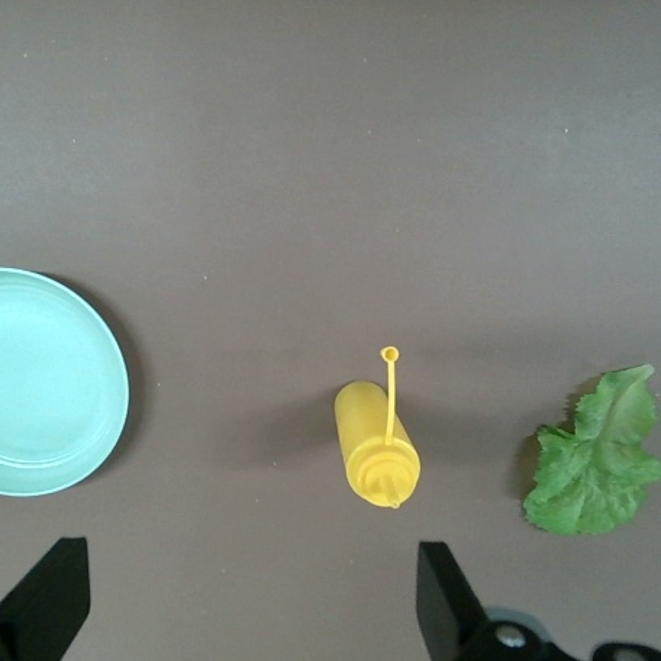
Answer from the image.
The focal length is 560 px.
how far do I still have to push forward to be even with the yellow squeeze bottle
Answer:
Estimated 185 millimetres.
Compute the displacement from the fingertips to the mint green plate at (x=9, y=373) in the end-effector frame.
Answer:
235 millimetres to the left, 2 millimetres up and 326 millimetres forward in the hand's frame.
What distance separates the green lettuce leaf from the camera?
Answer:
Approximately 502 millimetres.
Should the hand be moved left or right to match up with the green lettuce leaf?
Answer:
right
